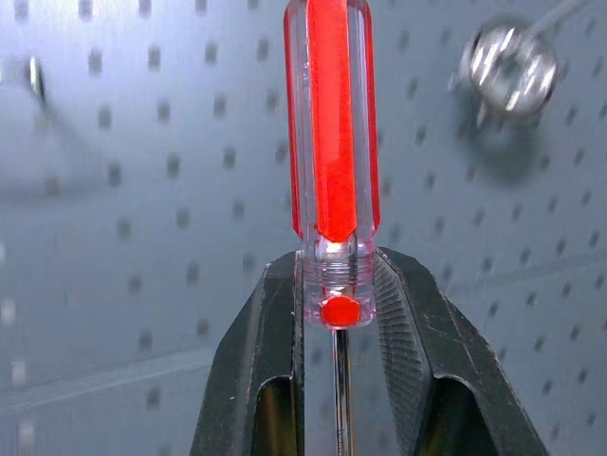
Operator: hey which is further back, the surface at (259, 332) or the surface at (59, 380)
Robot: surface at (59, 380)
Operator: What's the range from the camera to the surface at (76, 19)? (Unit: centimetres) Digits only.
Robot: 17.1
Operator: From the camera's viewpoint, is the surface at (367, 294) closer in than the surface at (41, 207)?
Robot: Yep.
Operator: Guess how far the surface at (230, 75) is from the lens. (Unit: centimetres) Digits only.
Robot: 18.6
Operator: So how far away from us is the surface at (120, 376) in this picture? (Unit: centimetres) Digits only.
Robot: 17.3
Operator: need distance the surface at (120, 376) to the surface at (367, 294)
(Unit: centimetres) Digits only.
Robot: 13.7
